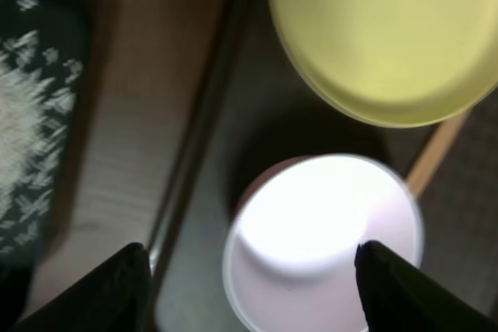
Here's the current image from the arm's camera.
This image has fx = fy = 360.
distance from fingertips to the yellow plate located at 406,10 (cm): 21
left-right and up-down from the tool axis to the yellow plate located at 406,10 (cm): 10 to the right, then 4 up
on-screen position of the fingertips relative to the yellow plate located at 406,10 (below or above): below
